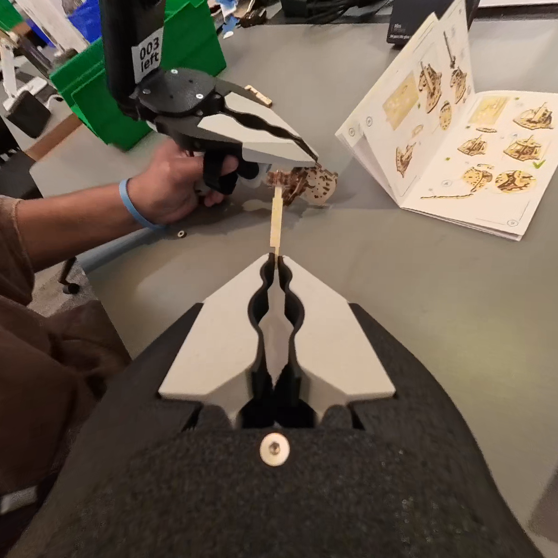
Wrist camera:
Input: Depth to the spot at pixel [447, 405], please. Measure in centimeters. Roughly is fine. Just the number.
Output: 6
Input: Which object has the greater depth, the spot at pixel [437, 136] or the spot at pixel [284, 11]?
Output: spot at pixel [284, 11]
Input: Is the spot at pixel [336, 296] further back in the scene than the spot at pixel [366, 157]? (Y/N)
Output: N
Input: The spot at pixel [336, 296] is how far from the spot at pixel [521, 228], in centimeters? Roughly is fine. Just the number.
Output: 18
Input: What's the distance from my viewpoint to the spot at pixel [40, 468], in centimeters? Roughly is fine. Just the number.
Output: 18
Input: Determine whether the spot at pixel [521, 228] is positioned at a distance of less than 30 cm from the camera. (Y/N)
Output: Y
